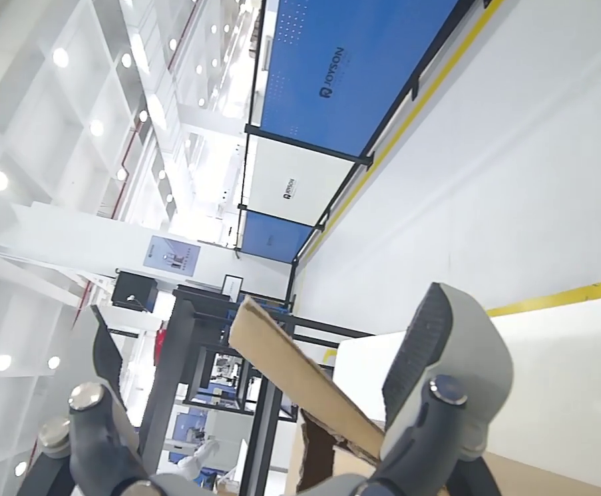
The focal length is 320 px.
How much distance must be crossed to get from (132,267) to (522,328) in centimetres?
335.1

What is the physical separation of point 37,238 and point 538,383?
3969 mm

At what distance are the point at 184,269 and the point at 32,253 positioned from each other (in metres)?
1.54

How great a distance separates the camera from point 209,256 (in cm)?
319.8

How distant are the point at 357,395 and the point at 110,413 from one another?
653mm

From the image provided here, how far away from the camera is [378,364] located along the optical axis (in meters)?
0.59

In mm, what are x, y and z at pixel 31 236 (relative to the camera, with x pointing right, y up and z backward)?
(-2718, 110, -3018)

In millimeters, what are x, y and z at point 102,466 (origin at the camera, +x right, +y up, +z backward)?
(-40, -44, -58)

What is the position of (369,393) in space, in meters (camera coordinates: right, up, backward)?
(0.127, -0.276, -0.599)

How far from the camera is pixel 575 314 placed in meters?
0.26

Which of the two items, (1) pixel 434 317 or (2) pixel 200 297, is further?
(2) pixel 200 297

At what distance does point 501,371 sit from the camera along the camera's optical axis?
0.08 m

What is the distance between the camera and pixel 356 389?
25.89 inches

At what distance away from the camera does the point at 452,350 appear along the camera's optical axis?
0.08 meters

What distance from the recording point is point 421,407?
7.1 cm

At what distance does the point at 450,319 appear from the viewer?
0.09 meters

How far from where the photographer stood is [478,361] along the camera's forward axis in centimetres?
7.9

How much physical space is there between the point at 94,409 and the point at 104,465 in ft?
0.04

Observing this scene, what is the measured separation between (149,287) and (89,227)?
0.87 meters
